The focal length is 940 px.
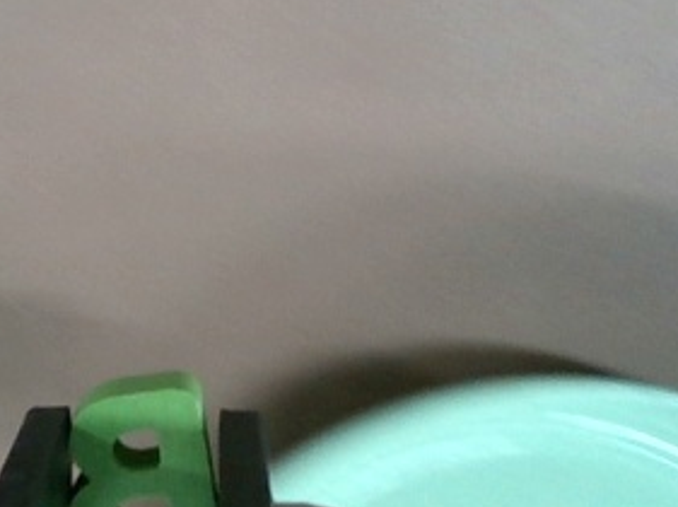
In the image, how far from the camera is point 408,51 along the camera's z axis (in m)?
0.210

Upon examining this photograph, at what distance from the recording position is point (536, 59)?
215mm

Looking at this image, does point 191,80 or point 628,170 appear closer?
point 191,80

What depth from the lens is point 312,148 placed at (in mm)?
212

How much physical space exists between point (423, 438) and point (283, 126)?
7.8cm

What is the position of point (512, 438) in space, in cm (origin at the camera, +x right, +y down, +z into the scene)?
(3.9, 4.2, 22.9)

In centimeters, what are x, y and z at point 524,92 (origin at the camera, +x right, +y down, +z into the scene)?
(4.1, -3.7, 21.6)

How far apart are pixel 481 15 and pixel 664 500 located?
12.3 cm

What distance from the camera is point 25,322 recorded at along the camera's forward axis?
0.213 m

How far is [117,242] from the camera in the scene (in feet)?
0.693

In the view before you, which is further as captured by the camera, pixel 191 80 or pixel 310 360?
pixel 310 360

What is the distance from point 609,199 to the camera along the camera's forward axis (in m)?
0.226

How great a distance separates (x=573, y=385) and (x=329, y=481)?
58 mm

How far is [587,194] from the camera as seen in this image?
0.739 ft

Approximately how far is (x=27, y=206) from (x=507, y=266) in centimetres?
11.2

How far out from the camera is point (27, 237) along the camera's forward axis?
0.682 ft

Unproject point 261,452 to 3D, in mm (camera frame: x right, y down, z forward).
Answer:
(-12, 31, 150)

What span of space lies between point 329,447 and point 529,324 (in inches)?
2.38

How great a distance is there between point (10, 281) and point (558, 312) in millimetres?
128

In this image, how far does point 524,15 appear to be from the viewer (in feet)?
0.694
